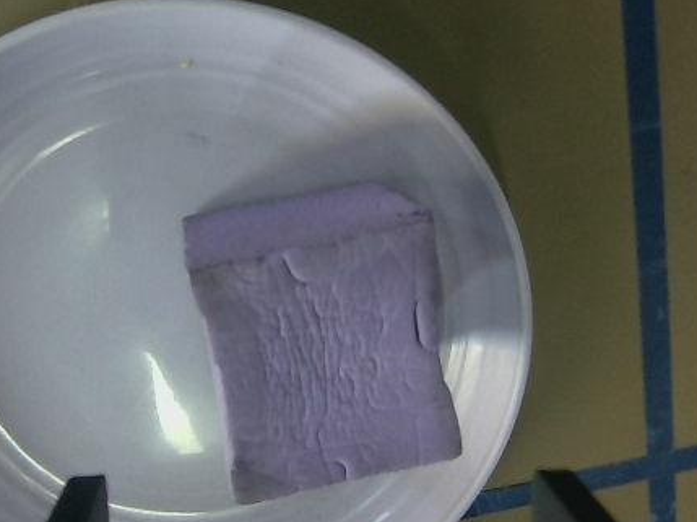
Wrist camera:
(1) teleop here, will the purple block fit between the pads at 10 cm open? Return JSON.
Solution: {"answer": true}
